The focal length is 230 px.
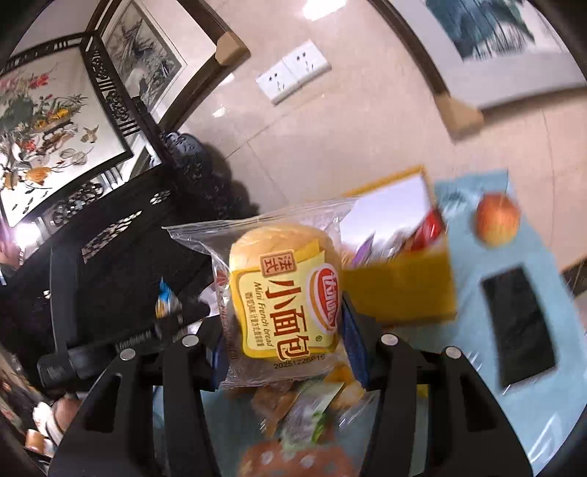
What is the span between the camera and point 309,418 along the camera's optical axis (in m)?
0.177

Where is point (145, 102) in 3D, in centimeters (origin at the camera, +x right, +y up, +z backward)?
(-51.8, 48.9, -56.7)

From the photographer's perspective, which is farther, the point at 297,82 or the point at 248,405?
the point at 297,82

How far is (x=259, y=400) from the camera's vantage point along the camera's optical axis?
22.6cm

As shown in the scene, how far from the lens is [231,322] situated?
91 millimetres

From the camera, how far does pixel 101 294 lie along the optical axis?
0.356 meters

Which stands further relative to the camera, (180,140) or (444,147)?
(180,140)

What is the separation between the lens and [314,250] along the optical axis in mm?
88

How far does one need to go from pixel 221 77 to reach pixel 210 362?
2.123ft

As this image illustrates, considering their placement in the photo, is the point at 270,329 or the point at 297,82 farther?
the point at 297,82

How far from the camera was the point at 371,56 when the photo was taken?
0.340 meters

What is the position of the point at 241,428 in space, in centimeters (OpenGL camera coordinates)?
(-7.1, -27.1, -23.7)

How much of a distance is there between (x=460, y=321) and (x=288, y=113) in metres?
0.537

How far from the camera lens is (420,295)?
207 mm

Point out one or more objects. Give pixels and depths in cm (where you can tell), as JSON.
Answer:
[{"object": "black phone", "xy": [518, 322]}, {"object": "light blue cloth", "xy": [487, 408]}, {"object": "yellow label", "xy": [284, 292], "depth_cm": 8.5}, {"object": "apple", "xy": [497, 219]}]

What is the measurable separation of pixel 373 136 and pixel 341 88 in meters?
0.131

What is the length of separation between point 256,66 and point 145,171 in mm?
406

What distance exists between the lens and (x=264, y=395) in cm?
23.2
